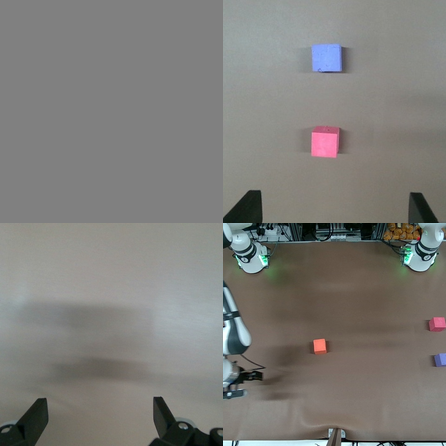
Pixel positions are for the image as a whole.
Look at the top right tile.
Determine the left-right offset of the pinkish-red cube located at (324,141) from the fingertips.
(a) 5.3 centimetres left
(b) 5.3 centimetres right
(a)
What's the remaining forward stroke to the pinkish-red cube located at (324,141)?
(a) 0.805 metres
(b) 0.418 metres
(b)
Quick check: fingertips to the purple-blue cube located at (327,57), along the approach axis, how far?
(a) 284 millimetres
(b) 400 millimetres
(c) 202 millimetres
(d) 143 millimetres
(b)
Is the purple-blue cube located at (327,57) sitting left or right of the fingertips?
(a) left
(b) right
(a)
